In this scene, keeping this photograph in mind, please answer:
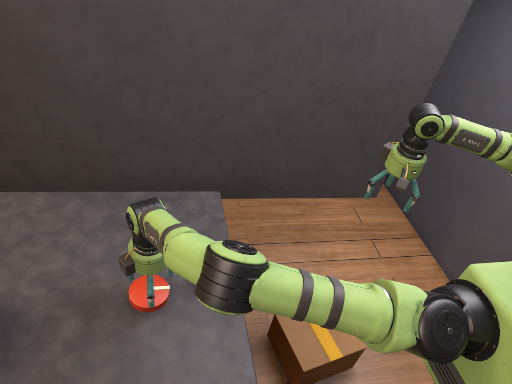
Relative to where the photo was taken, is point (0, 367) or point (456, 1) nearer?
point (0, 367)

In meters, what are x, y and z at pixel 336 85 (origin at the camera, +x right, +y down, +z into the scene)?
(0.271, -0.359, 1.288)

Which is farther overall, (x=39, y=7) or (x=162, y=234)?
(x=39, y=7)

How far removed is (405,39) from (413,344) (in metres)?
1.02

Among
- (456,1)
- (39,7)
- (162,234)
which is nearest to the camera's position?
(162,234)

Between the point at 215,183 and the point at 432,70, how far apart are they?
872mm

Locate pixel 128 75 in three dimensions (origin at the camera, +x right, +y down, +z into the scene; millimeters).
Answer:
(-376, -344, 1127)

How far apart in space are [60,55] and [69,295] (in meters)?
0.65

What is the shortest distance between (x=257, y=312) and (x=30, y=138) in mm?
1184

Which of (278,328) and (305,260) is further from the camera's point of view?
(305,260)

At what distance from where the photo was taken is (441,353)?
0.53 metres

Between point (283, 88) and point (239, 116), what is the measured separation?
17.3cm

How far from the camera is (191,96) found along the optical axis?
121.1 centimetres

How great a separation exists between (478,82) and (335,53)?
1.17 meters

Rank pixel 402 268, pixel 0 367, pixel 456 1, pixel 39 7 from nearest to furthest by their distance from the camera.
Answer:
pixel 0 367 → pixel 39 7 → pixel 456 1 → pixel 402 268

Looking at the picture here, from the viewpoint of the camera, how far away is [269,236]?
218.0cm

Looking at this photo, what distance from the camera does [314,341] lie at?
1.53 metres

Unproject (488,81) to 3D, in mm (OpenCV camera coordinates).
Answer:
(1156, -549, 1900)

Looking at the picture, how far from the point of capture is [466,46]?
2.03m

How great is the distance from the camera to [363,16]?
3.772ft

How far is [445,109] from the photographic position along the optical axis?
218.0cm

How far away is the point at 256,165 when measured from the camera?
1.45 meters

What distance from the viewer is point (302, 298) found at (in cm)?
51.1
